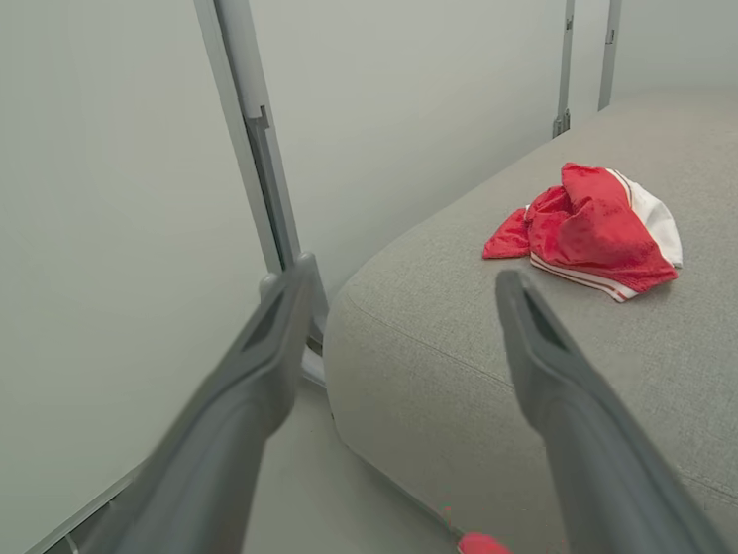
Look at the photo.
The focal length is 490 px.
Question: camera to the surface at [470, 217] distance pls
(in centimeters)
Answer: 64.9 centimeters from the camera.

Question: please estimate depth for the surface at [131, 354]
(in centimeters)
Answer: The depth is 68.8 centimeters.

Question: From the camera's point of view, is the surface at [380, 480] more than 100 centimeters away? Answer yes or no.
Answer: No.

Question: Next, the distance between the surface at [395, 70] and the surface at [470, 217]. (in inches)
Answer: ~15.3 inches

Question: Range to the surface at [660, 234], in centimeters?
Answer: I'd say 49.0 centimeters.

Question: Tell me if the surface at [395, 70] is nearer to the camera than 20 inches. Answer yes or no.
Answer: No.

